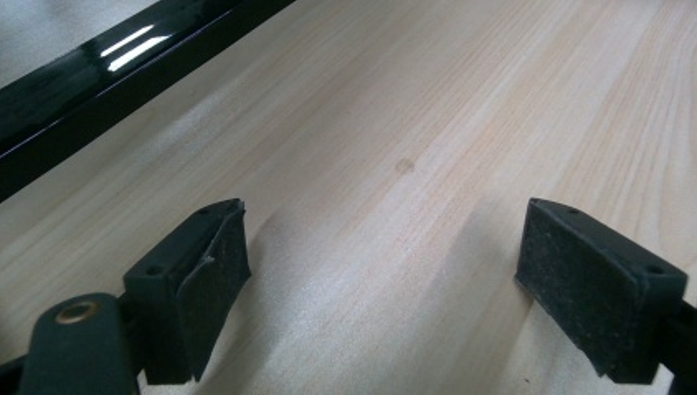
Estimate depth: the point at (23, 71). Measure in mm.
Approximately 141 mm
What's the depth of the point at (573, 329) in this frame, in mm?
Approximately 70 mm
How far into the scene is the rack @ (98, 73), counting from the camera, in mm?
Approximately 126 mm
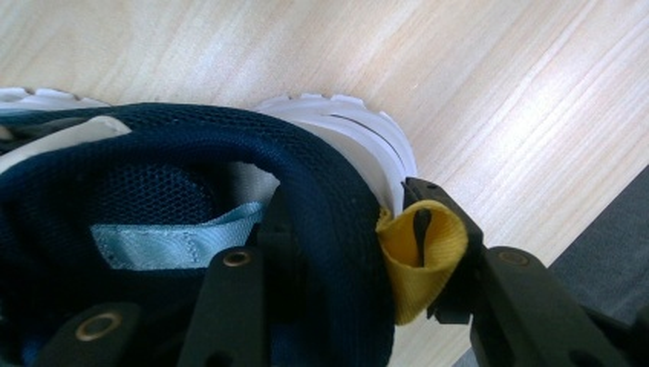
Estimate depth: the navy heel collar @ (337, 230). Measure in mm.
Approximately 73 mm
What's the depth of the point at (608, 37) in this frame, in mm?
Approximately 159 mm
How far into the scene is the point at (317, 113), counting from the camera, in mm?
Approximately 137 mm
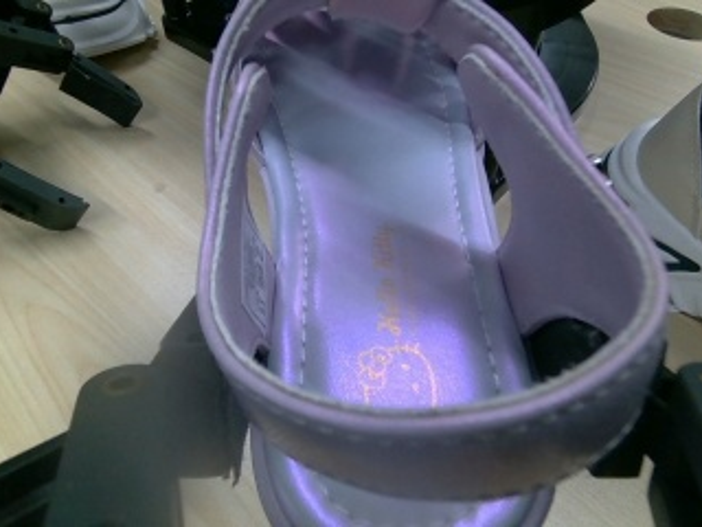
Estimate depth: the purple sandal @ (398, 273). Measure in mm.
Approximately 96 mm
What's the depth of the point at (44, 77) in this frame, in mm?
Approximately 305 mm
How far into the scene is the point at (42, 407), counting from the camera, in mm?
Approximately 176 mm
